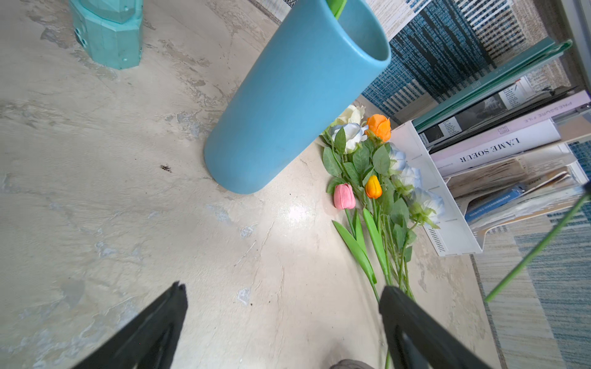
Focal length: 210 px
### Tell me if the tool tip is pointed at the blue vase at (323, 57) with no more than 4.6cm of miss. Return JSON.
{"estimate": false}

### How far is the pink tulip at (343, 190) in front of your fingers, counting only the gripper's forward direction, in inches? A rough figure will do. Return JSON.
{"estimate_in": 10}

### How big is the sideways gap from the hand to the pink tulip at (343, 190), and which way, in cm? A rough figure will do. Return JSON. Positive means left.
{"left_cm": -10}

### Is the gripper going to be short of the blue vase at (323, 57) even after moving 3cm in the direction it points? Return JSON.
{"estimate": true}

